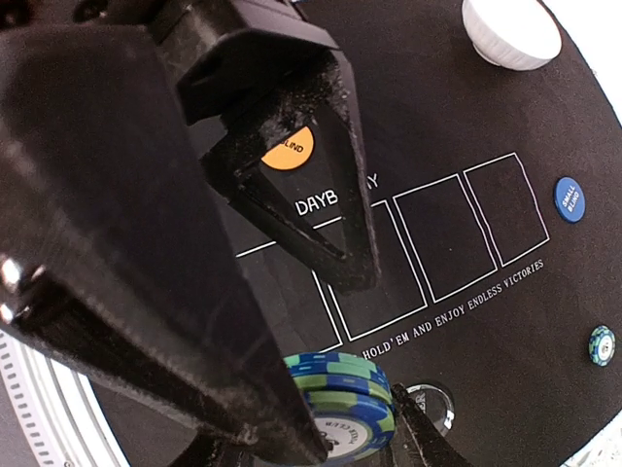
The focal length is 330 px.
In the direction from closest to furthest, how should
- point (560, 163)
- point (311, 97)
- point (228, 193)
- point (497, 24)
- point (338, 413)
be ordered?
point (338, 413)
point (311, 97)
point (228, 193)
point (497, 24)
point (560, 163)

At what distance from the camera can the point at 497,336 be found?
25.6 cm

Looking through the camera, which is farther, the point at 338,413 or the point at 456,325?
the point at 456,325

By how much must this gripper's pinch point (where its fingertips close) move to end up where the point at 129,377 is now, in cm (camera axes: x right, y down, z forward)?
(-3.5, -2.5, -4.2)

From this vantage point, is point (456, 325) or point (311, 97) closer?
point (311, 97)

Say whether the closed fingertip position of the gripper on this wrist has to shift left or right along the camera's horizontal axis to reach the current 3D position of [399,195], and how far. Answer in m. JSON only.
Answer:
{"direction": "right", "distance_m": 0.072}

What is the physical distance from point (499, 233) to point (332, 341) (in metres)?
0.178

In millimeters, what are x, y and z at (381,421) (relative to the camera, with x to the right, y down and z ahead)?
(16, 45, 69)

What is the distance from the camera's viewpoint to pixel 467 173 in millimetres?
279

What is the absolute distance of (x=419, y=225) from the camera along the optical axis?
0.882ft

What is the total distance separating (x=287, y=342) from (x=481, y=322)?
0.168 meters

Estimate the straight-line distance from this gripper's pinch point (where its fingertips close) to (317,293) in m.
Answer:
0.163

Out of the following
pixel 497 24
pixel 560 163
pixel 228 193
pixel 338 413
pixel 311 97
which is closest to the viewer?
pixel 338 413

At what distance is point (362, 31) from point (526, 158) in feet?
0.705

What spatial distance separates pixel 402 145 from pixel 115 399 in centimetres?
34.2

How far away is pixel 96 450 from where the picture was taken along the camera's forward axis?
21.9cm

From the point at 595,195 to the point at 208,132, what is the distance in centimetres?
42.3

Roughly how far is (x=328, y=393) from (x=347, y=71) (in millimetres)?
88

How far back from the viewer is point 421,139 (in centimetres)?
28.2

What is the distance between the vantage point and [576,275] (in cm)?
26.9

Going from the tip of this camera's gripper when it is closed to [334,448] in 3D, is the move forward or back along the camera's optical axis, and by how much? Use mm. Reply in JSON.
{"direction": "back", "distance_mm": 20}

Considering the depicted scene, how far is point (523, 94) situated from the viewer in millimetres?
301

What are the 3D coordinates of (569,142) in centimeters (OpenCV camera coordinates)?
(29.8, -10.3, 29.5)

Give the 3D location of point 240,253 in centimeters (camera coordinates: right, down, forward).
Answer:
(-5.7, 1.7, 25.8)

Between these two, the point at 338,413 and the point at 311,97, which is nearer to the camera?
the point at 338,413

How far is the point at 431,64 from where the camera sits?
29.8 cm

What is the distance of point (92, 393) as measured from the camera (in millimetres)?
229
